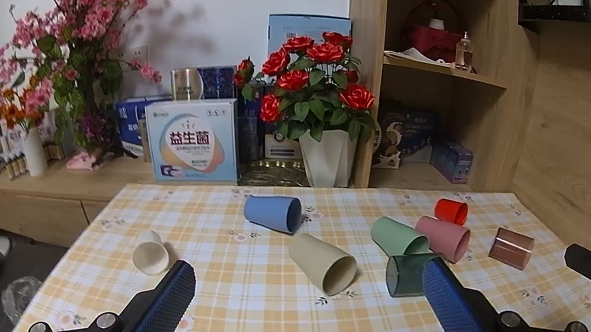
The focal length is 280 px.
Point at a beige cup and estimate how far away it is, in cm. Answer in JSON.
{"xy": [328, 265], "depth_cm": 39.2}
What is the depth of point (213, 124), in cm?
74.2
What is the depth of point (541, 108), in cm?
62.0
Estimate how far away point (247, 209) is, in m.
0.566
